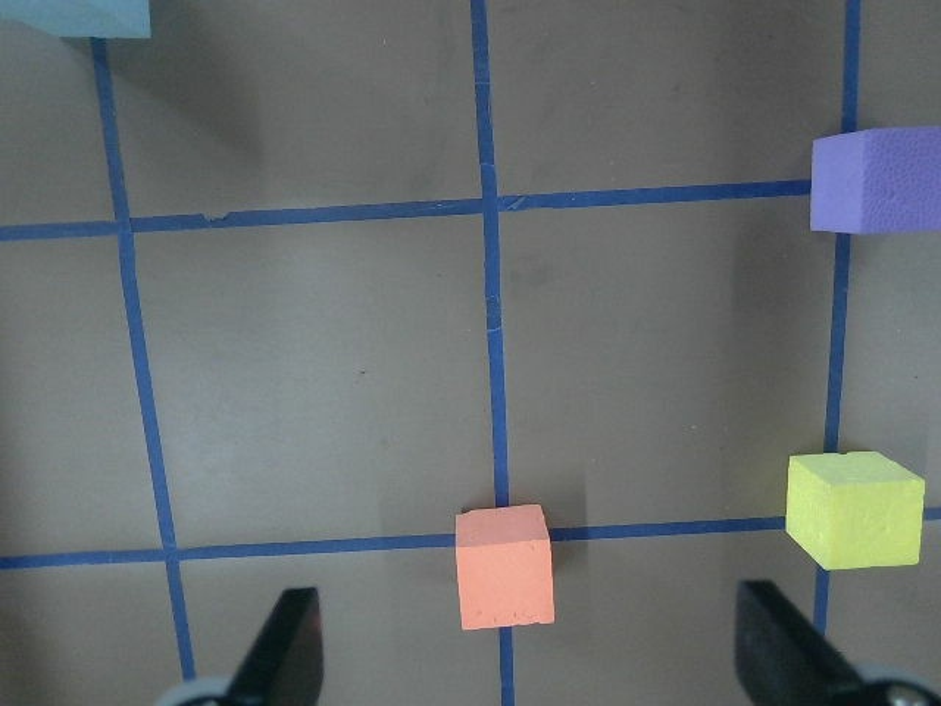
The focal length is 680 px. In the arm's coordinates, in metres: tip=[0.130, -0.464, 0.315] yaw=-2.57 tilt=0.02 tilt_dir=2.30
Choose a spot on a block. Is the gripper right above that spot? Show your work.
Block: pixel (854, 503)
Going straight down, the gripper lands at: (490, 376)
Error right in the picture ≈ 0.225 m
Error up in the picture ≈ -0.076 m
Picture right, in the arm's axes = (cos(yaw), sin(yaw)) = (cos(-2.57), sin(-2.57)) = (-0.841, -0.541)
Picture up, in the arm's axes = (-sin(yaw), cos(yaw)) = (0.541, -0.841)
Move = error right · picture right + error up · picture up = 0.225 · (-0.841, -0.541) + (-0.076) · (0.541, -0.841) = (-0.230, -0.058) m
Target = tip + move = (0.130, -0.464) + (-0.230, -0.058) = (-0.100, -0.522) m
Length of the move = √((-0.230)² + (-0.058)²) = 0.237 m
Lined up (within 0.02 m)? 0.237 ≥ 0.02, so no
